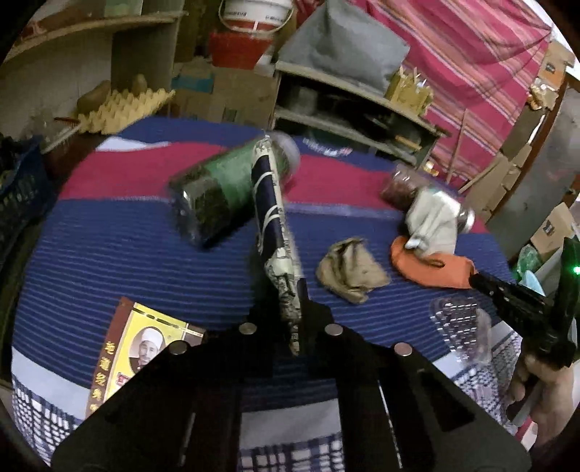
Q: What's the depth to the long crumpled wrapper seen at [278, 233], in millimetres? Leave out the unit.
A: 96
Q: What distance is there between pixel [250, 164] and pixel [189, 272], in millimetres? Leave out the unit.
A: 98
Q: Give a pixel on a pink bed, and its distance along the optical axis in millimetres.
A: can't see any pink bed
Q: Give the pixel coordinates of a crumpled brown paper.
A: [349, 269]
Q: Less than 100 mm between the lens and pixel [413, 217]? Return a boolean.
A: false
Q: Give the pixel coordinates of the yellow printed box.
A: [144, 348]
